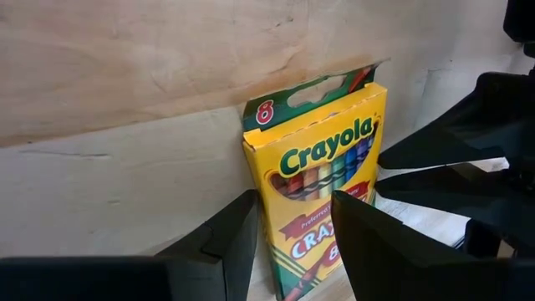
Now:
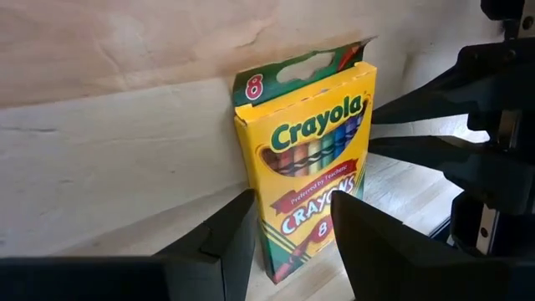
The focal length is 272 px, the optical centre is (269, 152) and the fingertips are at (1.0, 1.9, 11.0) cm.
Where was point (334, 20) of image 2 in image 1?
[353, 44]
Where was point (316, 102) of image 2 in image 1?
[325, 125]
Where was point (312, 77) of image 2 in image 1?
[322, 99]
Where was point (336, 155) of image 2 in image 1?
[347, 178]
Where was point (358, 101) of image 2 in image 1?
[368, 123]
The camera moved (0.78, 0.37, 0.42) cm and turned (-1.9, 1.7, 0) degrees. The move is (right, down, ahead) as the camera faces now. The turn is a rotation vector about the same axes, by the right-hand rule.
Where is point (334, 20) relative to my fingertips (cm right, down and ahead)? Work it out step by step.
Match in image 1: (353, 44)
Lens distortion: small
With the camera's turn undone = (353, 44) rotated by (1.9, -1.7, 0) degrees = (345, 34)
Shift in y = 34 - 20 = 14 px
Pixels from centre = 34 - 152 = -118 px
Depth = (focal length * move down - pixels from centre * move ahead) / shift = (272 * 0.37 - (-118) * 0.42) / 14 = (100.64 - (-49.56)) / 14 = 150.2 / 14 = 10.7 cm
Right of the camera = (x - centre x) * depth / focal length = (334 - 269) * 10.7 / 272 = 2.6 cm
Down from the camera = (y - centre y) * depth / focal length = (20 - 152) * 10.7 / 272 = -5.2 cm
From the fingertips = (right, down, depth) - fingertips = (2.6, -5.2, 10.7) - (1.0, 1.9, 11.0) = (1.6, -7.1, -0.3) cm
If I closed now, would that point be between the fingertips? no
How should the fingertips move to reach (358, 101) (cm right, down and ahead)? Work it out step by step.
Match in image 1: (368, 123)
Lens distortion: too large to triangulate
Depth ≈ 12.0 cm
Right of the camera = (x - centre x) * depth / focal length = (358 - 269) * 12.0 / 272 = 3.9 cm
Down from the camera = (y - centre y) * depth / focal length = (101 - 152) * 12.0 / 272 = -2.2 cm
From the fingertips = (right, down, depth) - fingertips = (3.9, -2.2, 12.0) - (1.0, 1.9, 11.0) = (2.9, -4.1, 1.0) cm
If I closed now, would that point be between the fingertips? no
